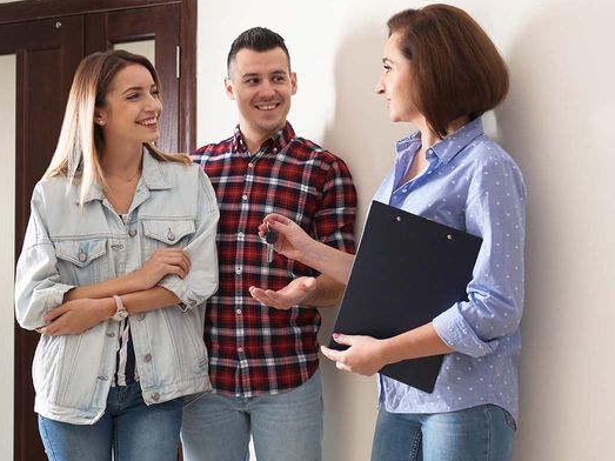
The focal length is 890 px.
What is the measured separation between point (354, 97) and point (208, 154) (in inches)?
15.8

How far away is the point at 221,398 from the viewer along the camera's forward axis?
2111 mm

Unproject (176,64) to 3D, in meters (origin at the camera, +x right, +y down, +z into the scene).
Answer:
(-0.41, -0.53, 2.82)

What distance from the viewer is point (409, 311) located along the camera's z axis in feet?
5.30

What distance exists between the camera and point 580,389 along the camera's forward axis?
1609mm

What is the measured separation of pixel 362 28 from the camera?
223 centimetres

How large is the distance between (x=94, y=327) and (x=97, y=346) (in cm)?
4

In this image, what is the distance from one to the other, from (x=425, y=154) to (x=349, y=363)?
432 millimetres

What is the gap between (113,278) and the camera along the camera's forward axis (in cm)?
199

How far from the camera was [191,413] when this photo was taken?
2131mm

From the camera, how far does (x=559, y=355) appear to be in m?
1.65

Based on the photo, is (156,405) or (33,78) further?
(33,78)

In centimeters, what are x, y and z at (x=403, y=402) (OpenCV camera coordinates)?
(18, 33, 169)

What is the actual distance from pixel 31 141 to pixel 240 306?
4.20 feet

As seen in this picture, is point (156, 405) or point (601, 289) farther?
point (156, 405)

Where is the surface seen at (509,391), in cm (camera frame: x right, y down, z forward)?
(36, 29, 161)

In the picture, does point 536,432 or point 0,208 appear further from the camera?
point 0,208

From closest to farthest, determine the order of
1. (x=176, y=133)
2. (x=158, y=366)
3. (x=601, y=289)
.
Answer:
(x=601, y=289), (x=158, y=366), (x=176, y=133)

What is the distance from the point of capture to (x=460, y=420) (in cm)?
157

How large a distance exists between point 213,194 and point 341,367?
2.03ft

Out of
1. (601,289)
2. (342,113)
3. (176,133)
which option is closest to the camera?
(601,289)

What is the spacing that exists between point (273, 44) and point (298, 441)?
96 centimetres

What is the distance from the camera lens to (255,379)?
2.07m
